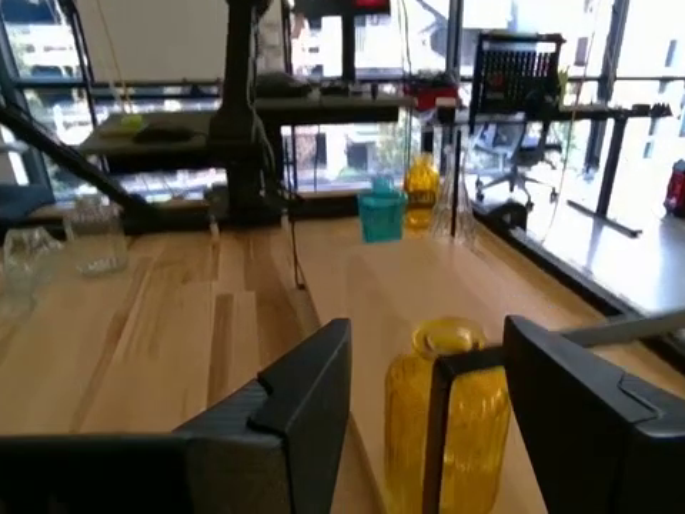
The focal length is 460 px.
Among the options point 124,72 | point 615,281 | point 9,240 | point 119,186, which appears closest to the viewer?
point 9,240

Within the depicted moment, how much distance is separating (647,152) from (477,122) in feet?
7.264

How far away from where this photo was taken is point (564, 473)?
0.243ft

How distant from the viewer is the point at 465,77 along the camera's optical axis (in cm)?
296.3

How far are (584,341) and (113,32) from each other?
347.1 centimetres

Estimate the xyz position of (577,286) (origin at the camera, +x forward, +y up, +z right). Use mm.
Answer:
(526, -35, 280)

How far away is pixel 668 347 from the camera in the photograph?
40.7cm

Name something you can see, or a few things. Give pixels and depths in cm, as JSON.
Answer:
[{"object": "shelved amber vase", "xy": [478, 429], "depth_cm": 21.2}]

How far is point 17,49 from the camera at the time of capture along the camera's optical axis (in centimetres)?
322.6

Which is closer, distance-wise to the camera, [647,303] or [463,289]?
[463,289]

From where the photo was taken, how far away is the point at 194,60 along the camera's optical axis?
3079 mm

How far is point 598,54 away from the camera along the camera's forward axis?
3.452 meters

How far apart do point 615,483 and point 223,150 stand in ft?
2.313

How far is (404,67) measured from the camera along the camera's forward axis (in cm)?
314.2

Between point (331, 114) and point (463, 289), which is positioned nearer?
point (463, 289)

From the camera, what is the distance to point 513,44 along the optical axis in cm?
224.2

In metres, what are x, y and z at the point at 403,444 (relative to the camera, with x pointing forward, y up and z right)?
(0.224, -0.092, 0.030)

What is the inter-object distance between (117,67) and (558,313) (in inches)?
129.49
